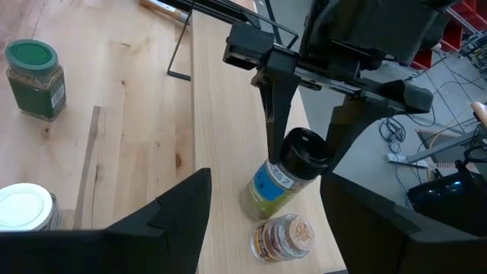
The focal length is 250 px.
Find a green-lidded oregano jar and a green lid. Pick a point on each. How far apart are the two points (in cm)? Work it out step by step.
Green-lidded oregano jar: pixel (34, 71), depth ≈ 27.7 cm
Green lid: pixel (31, 54), depth ≈ 27.8 cm
Gap in the image plane ≈ 2.1 cm
Depth gap = 27.8 − 27.7 = 0.1 cm
Straight-line distance = √(gap in the image plane² + depth gap²) = √(2.1² + 0.1²) = 2.1 cm
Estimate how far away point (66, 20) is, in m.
0.44
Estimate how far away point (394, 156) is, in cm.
239.1
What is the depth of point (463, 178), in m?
1.89
